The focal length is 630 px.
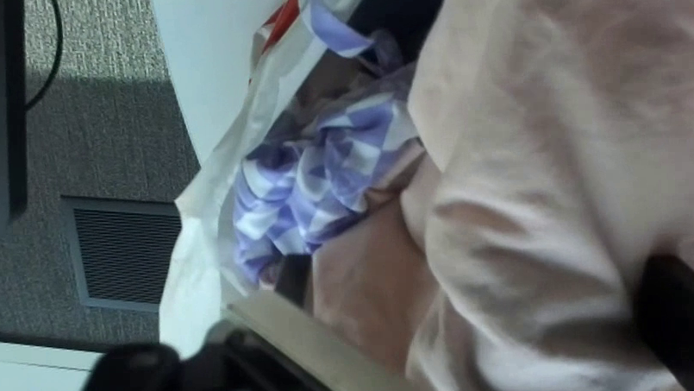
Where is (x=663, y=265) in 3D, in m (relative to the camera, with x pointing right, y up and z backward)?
(0.076, -0.017, -0.151)

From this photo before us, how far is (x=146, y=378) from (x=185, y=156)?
1.096m

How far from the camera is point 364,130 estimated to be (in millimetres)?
185

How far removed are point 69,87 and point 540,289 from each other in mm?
1164

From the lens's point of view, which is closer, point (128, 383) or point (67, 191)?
point (128, 383)

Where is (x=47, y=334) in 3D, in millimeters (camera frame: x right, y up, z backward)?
(-642, -298, -1376)

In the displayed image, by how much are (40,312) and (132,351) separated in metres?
1.413

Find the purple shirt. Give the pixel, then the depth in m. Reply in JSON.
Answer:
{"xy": [315, 192], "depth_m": 0.191}

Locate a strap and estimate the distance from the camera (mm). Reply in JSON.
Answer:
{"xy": [333, 31], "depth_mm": 159}

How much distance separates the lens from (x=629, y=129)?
0.140 m

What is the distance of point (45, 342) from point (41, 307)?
0.088 meters

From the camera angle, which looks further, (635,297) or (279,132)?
(279,132)

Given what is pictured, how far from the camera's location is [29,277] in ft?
4.354

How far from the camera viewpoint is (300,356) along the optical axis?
10.4 cm

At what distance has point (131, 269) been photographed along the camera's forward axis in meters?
1.273

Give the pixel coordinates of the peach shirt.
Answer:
(564, 116)

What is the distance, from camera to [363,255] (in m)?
0.191

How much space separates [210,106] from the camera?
0.294m

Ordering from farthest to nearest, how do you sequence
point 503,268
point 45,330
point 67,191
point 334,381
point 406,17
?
point 45,330 > point 67,191 > point 406,17 > point 503,268 > point 334,381

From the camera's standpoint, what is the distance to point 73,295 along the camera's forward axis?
1.325m
